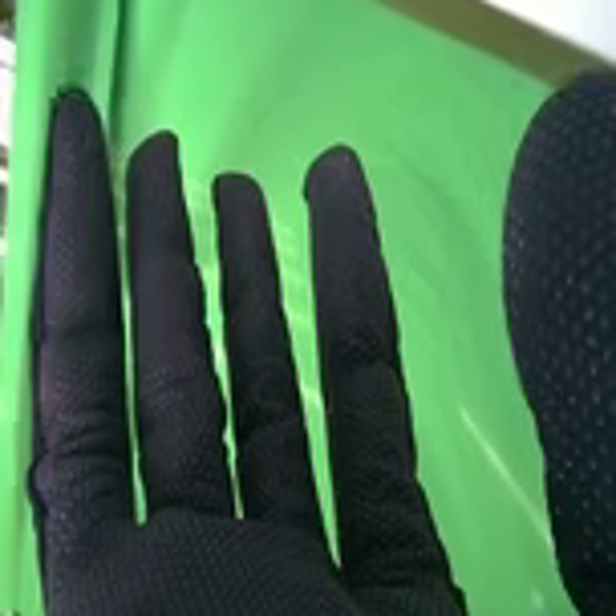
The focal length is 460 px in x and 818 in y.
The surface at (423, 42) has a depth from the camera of 1066 millimetres.
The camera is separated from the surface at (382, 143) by 1096 millimetres.
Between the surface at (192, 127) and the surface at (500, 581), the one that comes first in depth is the surface at (192, 127).
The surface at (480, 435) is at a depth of 1197 millimetres.
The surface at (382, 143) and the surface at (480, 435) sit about 479 millimetres from each other.
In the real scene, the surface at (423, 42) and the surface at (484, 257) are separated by 320 millimetres, point to point.
